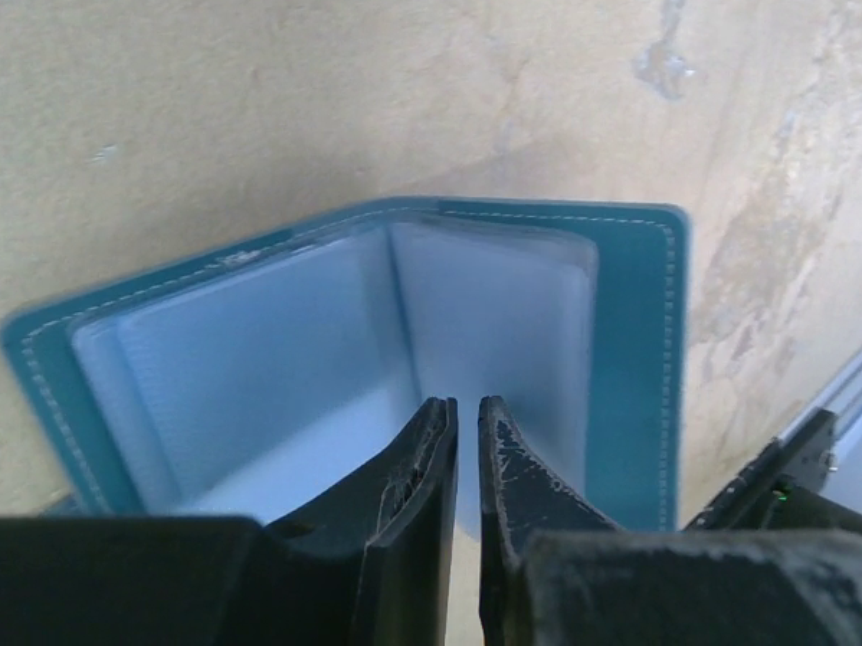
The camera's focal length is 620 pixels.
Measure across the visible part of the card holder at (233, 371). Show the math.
Physical span ≈ 13.3 cm
Edge pixels: (4, 348), (680, 370)
Span in the image = √((680 - 4)² + (370 - 348)²) = 676 px
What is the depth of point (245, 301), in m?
0.14
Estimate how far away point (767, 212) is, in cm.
31.2
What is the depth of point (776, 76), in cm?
28.1
